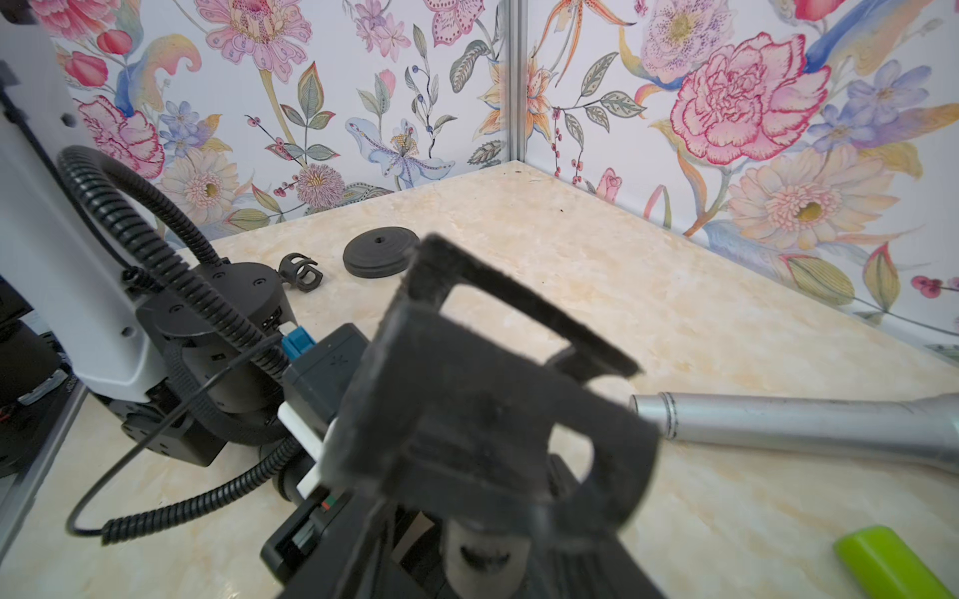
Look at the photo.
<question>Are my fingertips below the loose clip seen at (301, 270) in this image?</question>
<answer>Yes.</answer>
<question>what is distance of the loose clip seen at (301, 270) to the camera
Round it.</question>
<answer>Estimated at 47 cm.</answer>
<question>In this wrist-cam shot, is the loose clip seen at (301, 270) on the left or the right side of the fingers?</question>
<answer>That's left.</answer>
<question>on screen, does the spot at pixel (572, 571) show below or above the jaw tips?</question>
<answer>In the 2D image, the spot at pixel (572, 571) is below the jaw tips.</answer>
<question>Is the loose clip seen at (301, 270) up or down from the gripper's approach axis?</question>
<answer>Go down.</answer>
